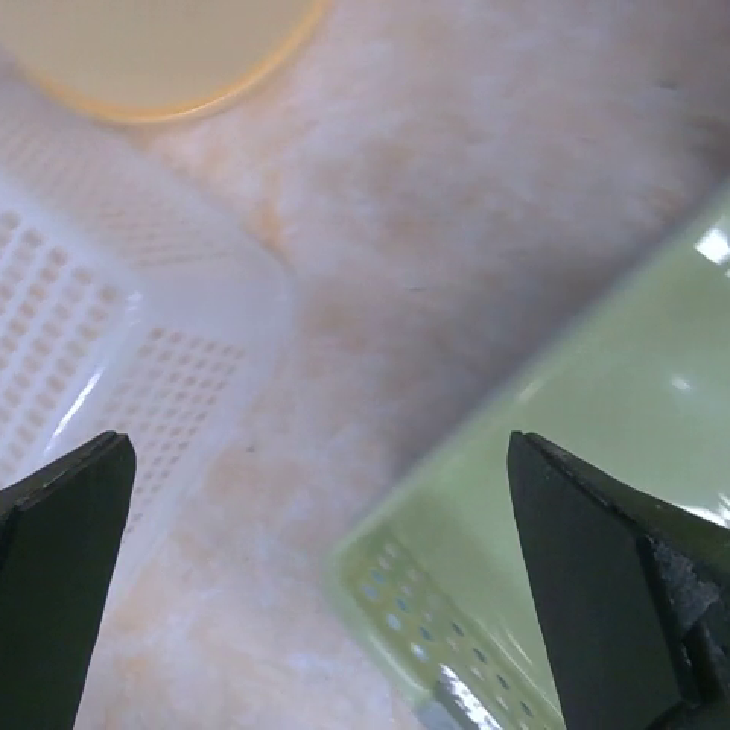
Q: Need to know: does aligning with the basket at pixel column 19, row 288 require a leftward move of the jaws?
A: yep
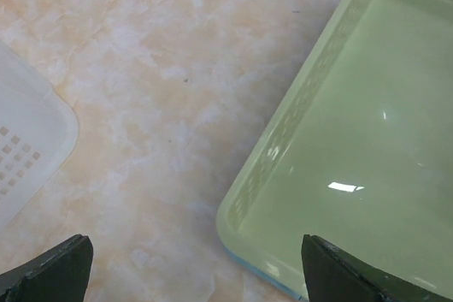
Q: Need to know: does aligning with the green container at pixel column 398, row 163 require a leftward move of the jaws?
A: nope
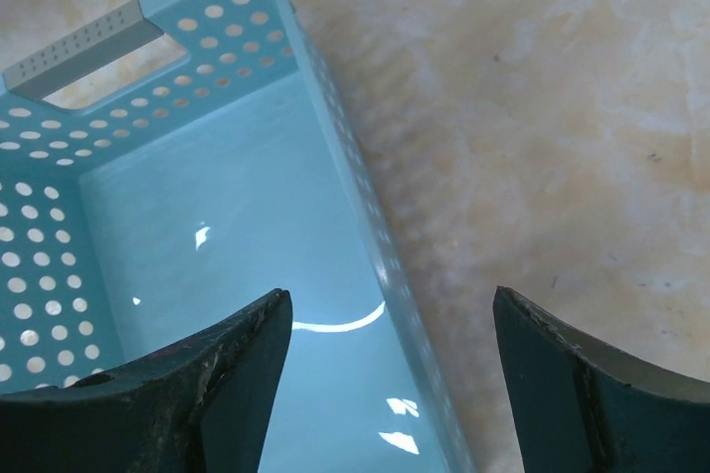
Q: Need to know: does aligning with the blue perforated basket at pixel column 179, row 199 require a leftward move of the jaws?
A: yep
